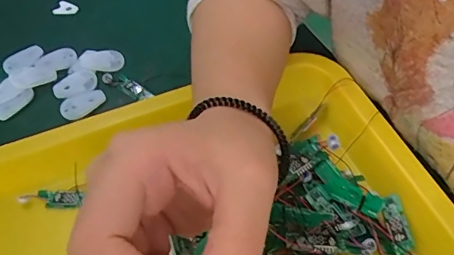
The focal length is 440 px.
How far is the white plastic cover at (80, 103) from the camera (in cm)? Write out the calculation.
Edges: (60, 113), (106, 96)
Real size ≈ 3.9 cm
Size in the image = √((106 − 60)² + (113 − 96)²) = 49 px
Depth = focal length × real size ÷ size in the image = 440 × 3.9 ÷ 49 = 35.0 cm
